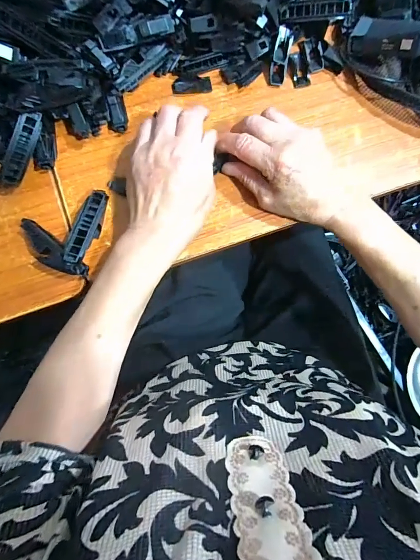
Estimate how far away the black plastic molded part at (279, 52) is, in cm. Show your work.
Edge pixels: (287, 27), (274, 86)
Real size: about 6.7 cm
Size in the image = sqrt((287 - 274)^2 + (86 - 27)^2) = 60 px
Focal length: about 320 px
Distance = focal length * real size / size in the image = 320 * 6.7 / 60 = 35.7 cm
